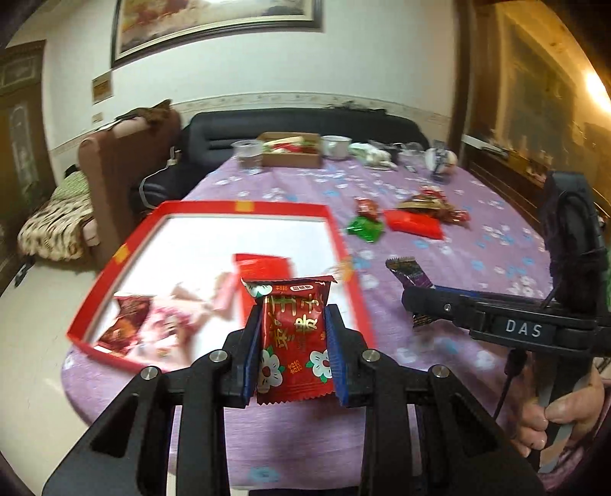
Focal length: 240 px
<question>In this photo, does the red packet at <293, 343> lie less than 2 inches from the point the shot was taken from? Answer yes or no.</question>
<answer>No</answer>
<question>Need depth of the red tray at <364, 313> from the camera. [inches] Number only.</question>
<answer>7.5</answer>
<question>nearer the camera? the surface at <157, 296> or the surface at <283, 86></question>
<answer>surface at <157, 296></answer>
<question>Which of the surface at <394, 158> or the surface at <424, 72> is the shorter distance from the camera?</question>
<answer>surface at <394, 158></answer>
